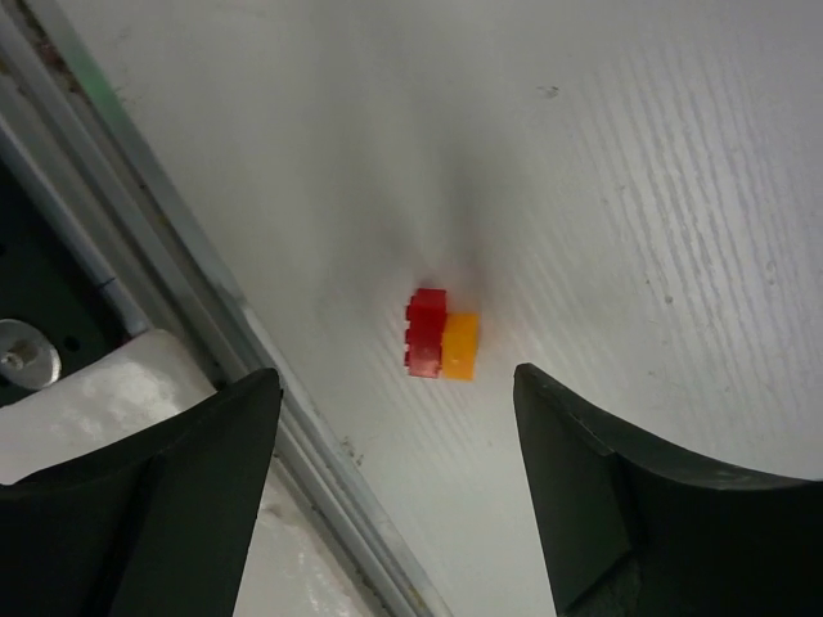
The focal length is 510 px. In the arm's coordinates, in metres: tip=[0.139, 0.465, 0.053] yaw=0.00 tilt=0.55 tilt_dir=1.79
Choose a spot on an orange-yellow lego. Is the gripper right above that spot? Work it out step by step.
Orange-yellow lego: at (461, 324)
Spot straight below the gripper: (401, 362)
Offset right in the image ≈ 0.018 m
Offset up in the image ≈ 0.011 m
Image right, in the arm's axes = (cos(yaw), sin(yaw)) = (cos(0.00), sin(0.00)) = (1.000, 0.000)
Image up, in the arm's axes = (-sin(yaw), cos(yaw)) = (0.000, 1.000)
Move = offset right · image right + offset up · image up = 0.018 · (1.000, 0.000) + 0.011 · (0.000, 1.000) = (0.018, 0.011) m
New position = tip + move = (0.139, 0.465) + (0.018, 0.011) = (0.157, 0.476) m
Distance to move = √(0.018² + 0.011²) = 0.021 m
Lined up (within 0.02 m)? 0.021 ≥ 0.02, so no
